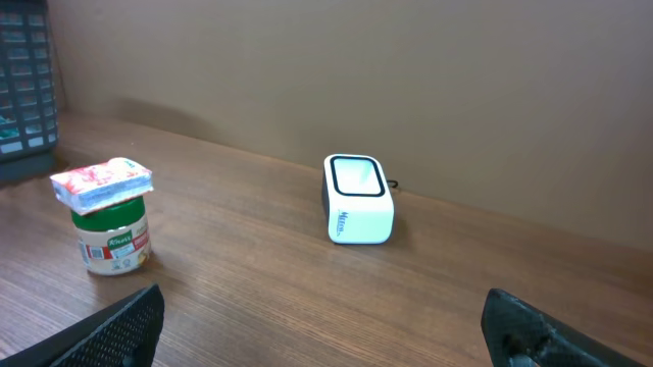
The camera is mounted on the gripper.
The estimated depth of the spot at (260, 43) from the camera is 0.639 m.
distance from the spot at (161, 119) to the red-and-white packet @ (102, 182) is roughly 0.559 m
The red-and-white packet @ (102, 182) is at a depth of 0.310 m.
The scene depth at the spot at (570, 228) is 0.550 m.
The actual distance between the spot at (323, 276) and the spot at (286, 212) is close to 0.154 m.
Of the spot at (161, 119) and the spot at (257, 28), the one farther from the camera is the spot at (161, 119).
Along the optical axis, the spot at (286, 212) is offset behind the spot at (64, 263) by 0.152 m.
From the lens, the spot at (323, 276) is about 0.390 m away.
